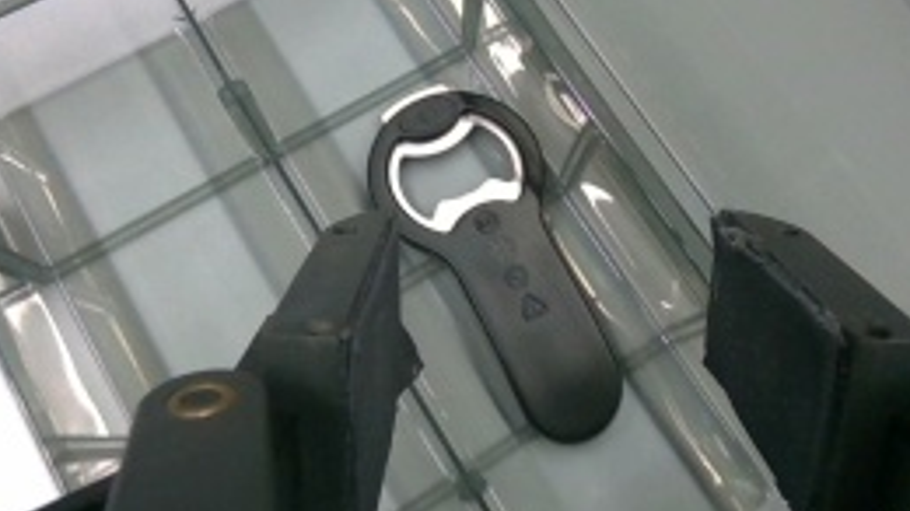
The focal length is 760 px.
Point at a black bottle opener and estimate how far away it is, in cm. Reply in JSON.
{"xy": [484, 232], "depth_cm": 19.2}
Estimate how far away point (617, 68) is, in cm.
21.7
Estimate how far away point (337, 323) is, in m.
0.074
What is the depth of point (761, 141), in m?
0.215
